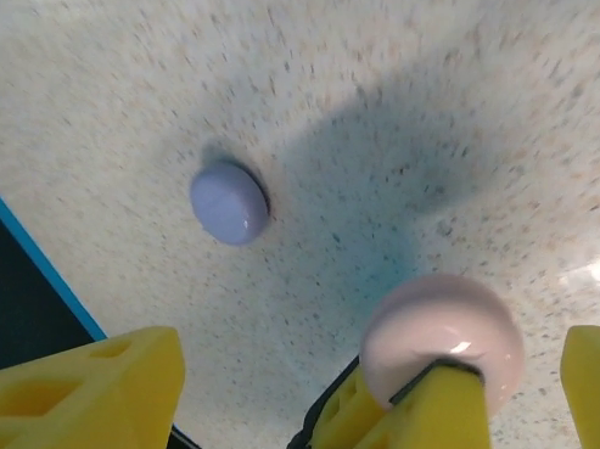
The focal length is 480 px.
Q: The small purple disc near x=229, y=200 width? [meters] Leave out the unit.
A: 0.046
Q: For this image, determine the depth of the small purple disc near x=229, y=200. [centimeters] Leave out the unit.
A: 25.2
